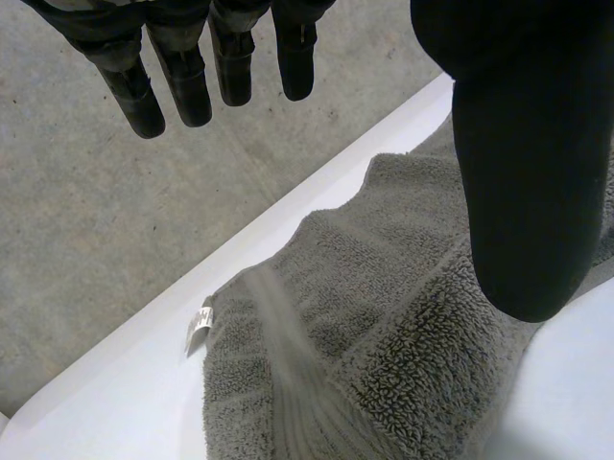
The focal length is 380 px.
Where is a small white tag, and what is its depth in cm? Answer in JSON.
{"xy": [200, 325], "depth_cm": 39.0}
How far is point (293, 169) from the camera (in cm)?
76.7
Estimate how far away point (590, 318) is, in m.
0.181
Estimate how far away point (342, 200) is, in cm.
54.9
